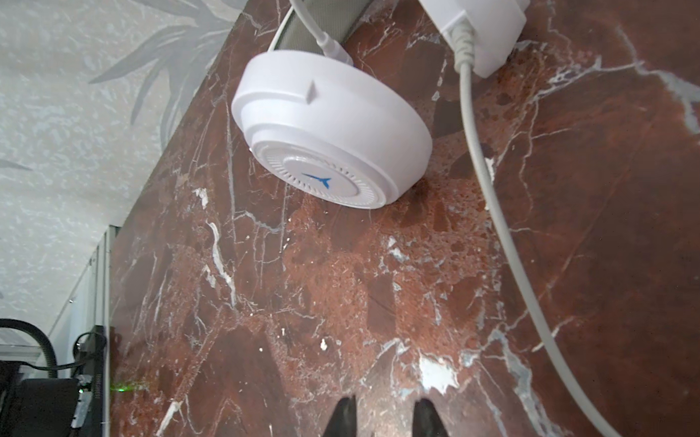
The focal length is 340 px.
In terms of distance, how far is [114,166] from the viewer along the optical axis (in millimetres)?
623

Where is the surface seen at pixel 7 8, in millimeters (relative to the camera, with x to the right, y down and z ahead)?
(-434, -253, 480)

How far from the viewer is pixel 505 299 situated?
0.14 meters

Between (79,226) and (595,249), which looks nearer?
(595,249)

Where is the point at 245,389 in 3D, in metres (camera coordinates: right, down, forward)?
(-0.073, 0.114, 0.252)

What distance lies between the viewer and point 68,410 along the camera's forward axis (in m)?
0.41

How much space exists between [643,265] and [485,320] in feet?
0.21

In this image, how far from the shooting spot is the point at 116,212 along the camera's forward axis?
2.173ft

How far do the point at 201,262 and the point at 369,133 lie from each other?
283 millimetres

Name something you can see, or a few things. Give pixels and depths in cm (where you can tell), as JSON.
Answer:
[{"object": "white cable", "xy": [500, 228]}, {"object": "tabletop", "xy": [694, 281], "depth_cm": 10.4}]

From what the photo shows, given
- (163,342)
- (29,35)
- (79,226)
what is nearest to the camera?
(163,342)

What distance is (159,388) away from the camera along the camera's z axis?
342 millimetres

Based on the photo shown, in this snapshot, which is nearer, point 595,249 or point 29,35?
point 595,249

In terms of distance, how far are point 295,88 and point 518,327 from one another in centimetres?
12.8

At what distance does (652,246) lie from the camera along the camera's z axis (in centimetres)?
11.4

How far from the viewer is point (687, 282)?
0.10m

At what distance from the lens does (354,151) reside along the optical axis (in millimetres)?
140

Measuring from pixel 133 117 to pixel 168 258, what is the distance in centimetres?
29.8
